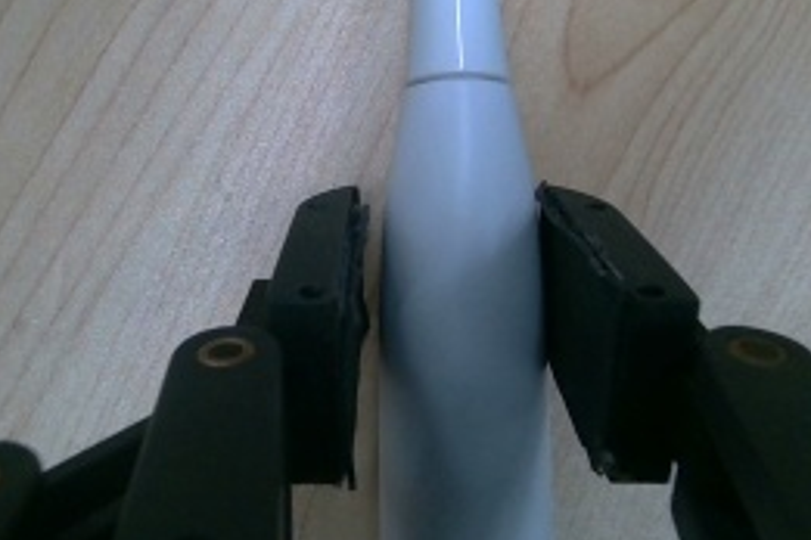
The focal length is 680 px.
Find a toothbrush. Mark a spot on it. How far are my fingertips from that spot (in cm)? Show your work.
Where the fingertips would meet: at (437, 249), depth ≈ 11.4 cm
Toothbrush: at (461, 299), depth ≈ 8.4 cm
Forward = object depth - fingertip depth = 8.4 - 11.4 = -3.0 cm
Right of the fingertips ≈ 0.1 cm
Down from the fingertips ≈ 0.4 cm
Straight-line distance = √(forward² + right² + down²) = √((-3.0)² + 0.1² + 0.4²) = 3.0 cm
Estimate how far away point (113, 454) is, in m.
0.07
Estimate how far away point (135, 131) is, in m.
0.11
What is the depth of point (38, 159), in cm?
11.2
